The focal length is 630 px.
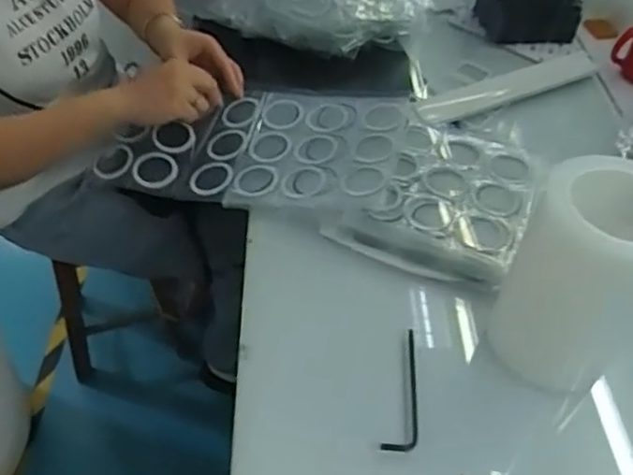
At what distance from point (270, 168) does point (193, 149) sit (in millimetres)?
112

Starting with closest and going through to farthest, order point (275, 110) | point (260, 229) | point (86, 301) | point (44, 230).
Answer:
point (260, 229)
point (275, 110)
point (44, 230)
point (86, 301)

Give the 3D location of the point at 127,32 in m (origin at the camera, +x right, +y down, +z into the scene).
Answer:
(-0.319, -0.348, 1.060)

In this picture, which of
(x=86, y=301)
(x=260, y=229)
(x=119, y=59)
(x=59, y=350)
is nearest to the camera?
(x=260, y=229)

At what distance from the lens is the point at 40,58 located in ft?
2.81

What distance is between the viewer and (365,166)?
697 mm

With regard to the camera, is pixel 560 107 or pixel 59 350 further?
pixel 59 350

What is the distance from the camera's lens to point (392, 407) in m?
0.70

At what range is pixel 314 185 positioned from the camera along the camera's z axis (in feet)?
2.27

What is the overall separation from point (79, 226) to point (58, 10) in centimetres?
31.8

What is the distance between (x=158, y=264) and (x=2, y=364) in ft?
1.50

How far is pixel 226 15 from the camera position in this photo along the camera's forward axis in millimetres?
969

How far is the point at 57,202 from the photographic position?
0.95 metres

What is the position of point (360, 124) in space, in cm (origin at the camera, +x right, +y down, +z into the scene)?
(5.3, -13.4, 74.6)

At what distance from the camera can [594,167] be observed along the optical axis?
1.595 ft

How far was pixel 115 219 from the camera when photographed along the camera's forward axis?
3.139 feet

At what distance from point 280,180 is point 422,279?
0.639 feet

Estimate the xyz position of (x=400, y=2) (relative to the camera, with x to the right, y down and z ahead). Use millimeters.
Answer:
(118, -332, 885)

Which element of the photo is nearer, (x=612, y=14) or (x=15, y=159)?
(x=15, y=159)

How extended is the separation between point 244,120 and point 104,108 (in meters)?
0.17

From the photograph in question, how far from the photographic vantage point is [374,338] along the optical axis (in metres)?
0.69

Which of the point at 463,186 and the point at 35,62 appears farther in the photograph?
the point at 35,62

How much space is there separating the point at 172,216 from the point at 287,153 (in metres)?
0.26
